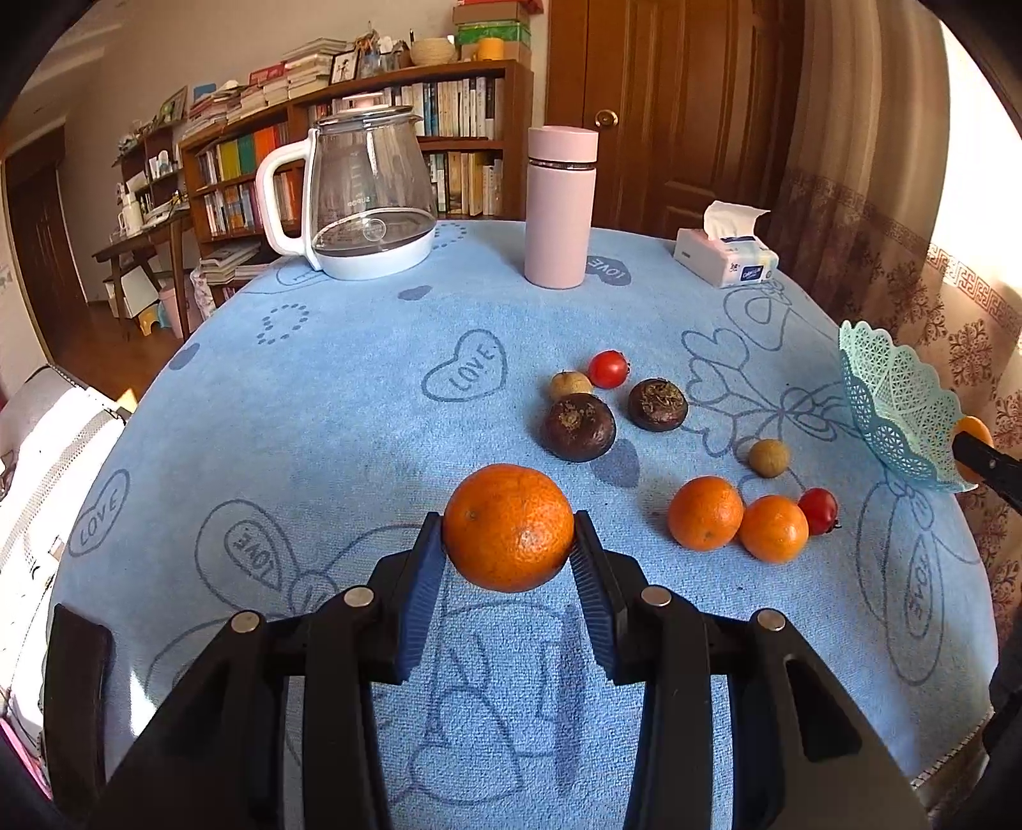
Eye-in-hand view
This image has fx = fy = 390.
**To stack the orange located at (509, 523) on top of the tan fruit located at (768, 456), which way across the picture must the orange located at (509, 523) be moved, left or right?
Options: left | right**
right

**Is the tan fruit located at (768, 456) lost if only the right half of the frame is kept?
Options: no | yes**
no

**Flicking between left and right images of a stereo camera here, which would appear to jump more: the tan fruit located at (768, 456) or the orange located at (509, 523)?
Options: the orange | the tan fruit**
the orange

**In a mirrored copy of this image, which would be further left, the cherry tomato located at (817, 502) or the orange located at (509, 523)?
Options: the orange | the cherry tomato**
the cherry tomato

